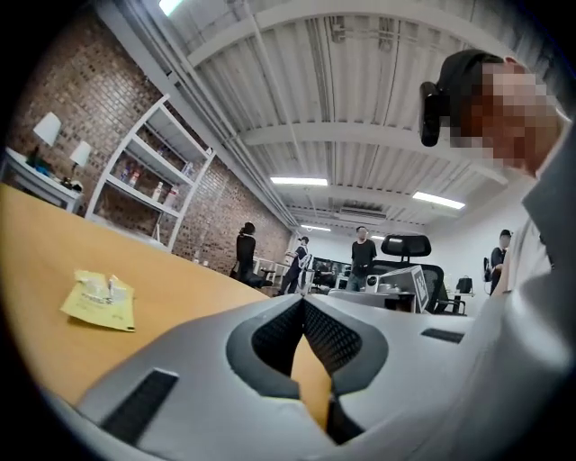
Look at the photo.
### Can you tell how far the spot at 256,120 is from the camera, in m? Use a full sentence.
Measured from the camera, the spot at 256,120 is 1.964m away.

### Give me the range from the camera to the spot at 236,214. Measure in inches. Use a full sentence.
The depth of the spot at 236,214 is 116.7in.

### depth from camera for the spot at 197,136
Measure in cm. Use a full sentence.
The camera sees the spot at 197,136 at a depth of 170.2cm.

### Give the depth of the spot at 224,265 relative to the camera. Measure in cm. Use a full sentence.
Measured from the camera, the spot at 224,265 is 276.4cm away.

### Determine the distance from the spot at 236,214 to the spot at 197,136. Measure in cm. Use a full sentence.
The spot at 197,136 lies at a distance from the spot at 236,214 of about 177.3cm.

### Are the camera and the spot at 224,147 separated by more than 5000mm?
No.

